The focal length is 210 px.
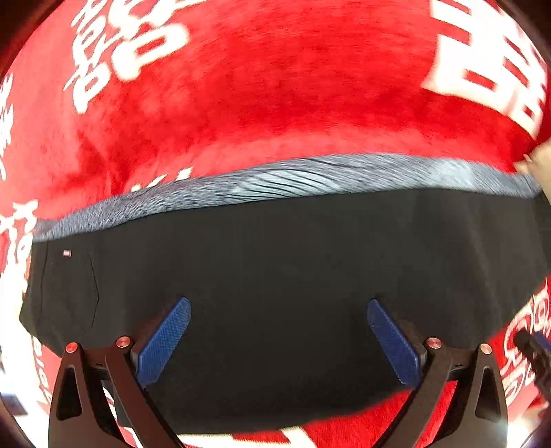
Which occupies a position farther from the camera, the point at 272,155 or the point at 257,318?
the point at 272,155

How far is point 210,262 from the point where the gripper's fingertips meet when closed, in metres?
0.05

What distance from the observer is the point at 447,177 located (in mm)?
135

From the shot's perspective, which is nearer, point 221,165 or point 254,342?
point 254,342

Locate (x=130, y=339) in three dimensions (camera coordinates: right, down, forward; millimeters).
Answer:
(-61, 44, 65)

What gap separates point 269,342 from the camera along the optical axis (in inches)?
4.28

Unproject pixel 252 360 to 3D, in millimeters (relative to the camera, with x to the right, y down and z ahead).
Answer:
(-14, 72, 105)

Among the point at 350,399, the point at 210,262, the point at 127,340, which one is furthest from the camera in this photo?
the point at 210,262

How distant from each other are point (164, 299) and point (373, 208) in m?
0.15

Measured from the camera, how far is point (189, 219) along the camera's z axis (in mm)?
150

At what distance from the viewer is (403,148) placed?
0.17 m

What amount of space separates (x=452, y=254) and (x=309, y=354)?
11.7 centimetres

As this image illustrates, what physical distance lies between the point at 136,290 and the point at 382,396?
0.18m

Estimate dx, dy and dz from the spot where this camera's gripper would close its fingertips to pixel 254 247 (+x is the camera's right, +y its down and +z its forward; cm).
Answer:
(-1.4, -2.6, 0.2)

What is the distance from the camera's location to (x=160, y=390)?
100 millimetres

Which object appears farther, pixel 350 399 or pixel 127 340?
pixel 350 399

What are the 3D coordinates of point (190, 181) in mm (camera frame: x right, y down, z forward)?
(-73, -45, 167)

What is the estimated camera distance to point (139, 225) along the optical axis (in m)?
0.16

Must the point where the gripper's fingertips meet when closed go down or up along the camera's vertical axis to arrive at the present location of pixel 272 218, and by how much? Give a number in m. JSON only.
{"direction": "up", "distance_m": 0.045}

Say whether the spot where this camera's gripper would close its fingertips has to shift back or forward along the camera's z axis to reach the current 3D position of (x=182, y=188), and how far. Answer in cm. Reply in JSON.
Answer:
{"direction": "forward", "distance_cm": 3.3}

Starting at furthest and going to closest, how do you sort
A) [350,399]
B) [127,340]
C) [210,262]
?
[210,262] → [350,399] → [127,340]

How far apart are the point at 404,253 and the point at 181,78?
0.21 metres

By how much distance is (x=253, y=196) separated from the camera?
14.7 centimetres

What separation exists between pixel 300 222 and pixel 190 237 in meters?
0.08

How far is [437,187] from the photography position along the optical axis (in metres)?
0.13

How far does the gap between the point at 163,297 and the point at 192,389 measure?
2.59 inches

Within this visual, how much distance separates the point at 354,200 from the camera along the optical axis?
5.36 inches
